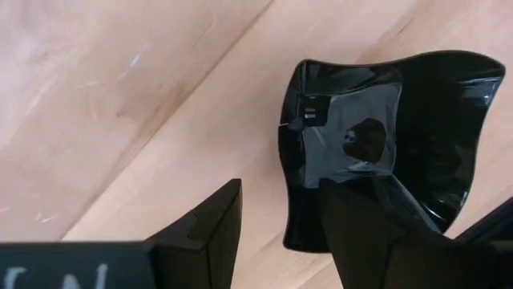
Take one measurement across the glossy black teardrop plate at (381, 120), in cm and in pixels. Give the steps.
Physical span ~ 7.7 cm
Edge pixels: (280, 156), (476, 146)
Span in pixels = sqrt((476 - 280)**2 + (156 - 146)**2) = 196 px
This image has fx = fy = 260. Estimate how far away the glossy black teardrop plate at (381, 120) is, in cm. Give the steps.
Depth = focal length * physical span / span in pixels = 260 * 7.7 / 196 = 10.2 cm
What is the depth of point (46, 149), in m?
0.126
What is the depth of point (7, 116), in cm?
11.8
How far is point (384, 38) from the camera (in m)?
0.125
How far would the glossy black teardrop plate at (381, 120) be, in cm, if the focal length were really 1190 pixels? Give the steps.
Depth = focal length * physical span / span in pixels = 1190 * 7.7 / 196 = 46.8 cm
